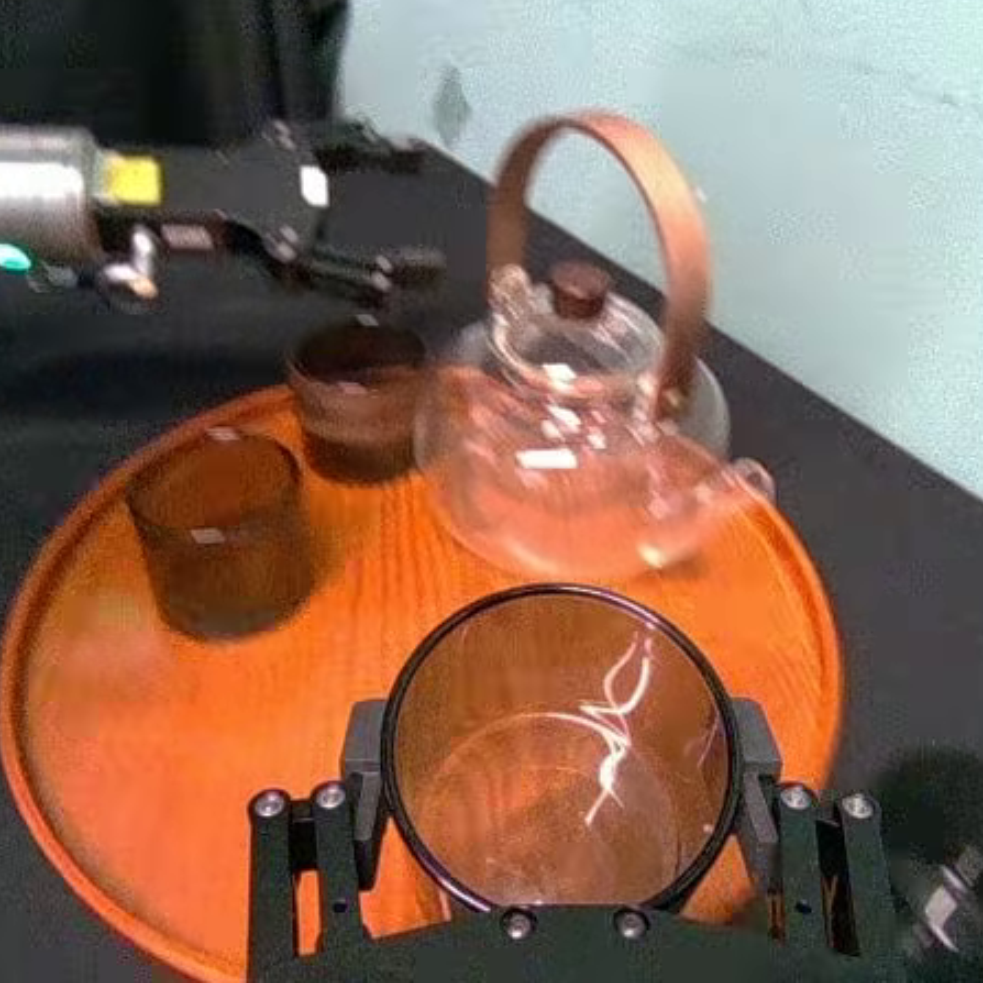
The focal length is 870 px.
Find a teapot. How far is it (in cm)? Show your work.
Location: (572, 416)
Edges: (510, 151), (621, 574)
Size in pixels = sqrt((621 - 510)^2 + (574 - 151)^2) = 437 px
Real size ≈ 18.4 cm
Distance from the camera = focal length * real size / size in pixels = 870 * 18.4 / 437 = 36.6 cm
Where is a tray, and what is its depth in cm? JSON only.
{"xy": [141, 731], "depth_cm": 31.3}
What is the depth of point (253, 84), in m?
0.975
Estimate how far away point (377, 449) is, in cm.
41.8
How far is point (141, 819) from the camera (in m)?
0.287
